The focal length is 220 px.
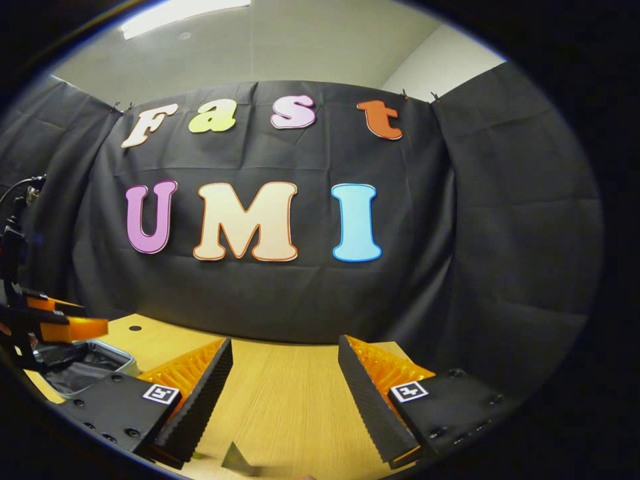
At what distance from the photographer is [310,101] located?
0.80m

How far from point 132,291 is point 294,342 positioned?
68.3 cm

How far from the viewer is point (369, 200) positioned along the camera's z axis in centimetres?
75.9

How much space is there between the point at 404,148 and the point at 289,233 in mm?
655

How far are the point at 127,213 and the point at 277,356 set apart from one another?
0.82 metres

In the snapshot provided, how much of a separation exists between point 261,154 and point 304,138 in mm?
189

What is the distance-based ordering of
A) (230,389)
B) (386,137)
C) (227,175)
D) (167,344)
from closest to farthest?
(230,389)
(167,344)
(227,175)
(386,137)

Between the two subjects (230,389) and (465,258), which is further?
(465,258)

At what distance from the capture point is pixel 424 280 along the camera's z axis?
788mm

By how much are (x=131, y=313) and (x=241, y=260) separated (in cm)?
58.4

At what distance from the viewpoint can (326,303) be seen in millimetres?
694

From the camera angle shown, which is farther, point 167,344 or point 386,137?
point 386,137

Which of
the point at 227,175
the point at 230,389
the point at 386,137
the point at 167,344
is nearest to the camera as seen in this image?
the point at 230,389

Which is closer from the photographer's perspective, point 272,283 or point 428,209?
point 272,283

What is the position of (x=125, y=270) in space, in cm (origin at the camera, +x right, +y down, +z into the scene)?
(-74.9, 13.3, 57.1)

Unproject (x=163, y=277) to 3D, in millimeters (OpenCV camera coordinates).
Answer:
(-564, 153, 618)

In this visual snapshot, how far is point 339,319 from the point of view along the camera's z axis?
2.290 ft

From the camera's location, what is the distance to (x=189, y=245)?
25.35 inches

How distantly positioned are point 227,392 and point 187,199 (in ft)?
2.35

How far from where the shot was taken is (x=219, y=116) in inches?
28.47

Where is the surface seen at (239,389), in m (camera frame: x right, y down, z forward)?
(-0.177, 0.410, 0.367)

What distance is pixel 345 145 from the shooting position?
786 mm

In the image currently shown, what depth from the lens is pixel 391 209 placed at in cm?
76.9
